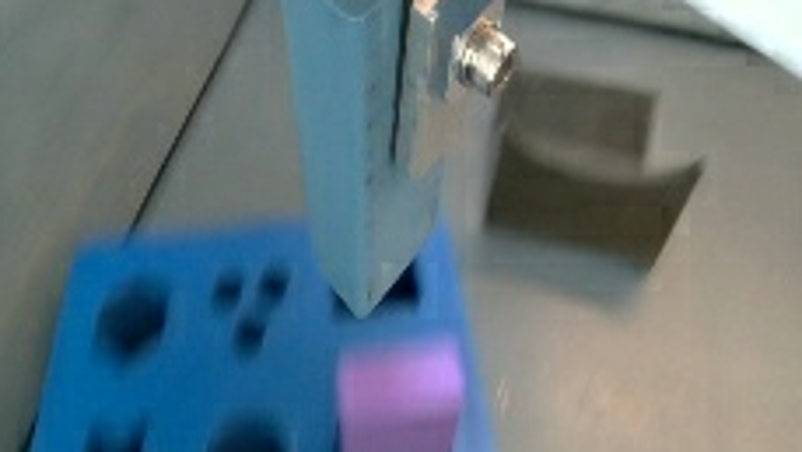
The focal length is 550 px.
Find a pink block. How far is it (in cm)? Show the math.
Position in the image: (397, 404)
Edge pixels: (340, 421), (462, 404)
Apparent size = sqrt((462 - 340)^2 + (421 - 404)^2) = 123 px
Real size ≈ 5.2 cm
Depth = focal length * real size / apparent size = 550 * 5.2 / 123 = 23.3 cm
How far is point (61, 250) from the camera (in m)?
0.360
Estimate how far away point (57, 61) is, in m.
0.383
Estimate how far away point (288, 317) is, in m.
0.310
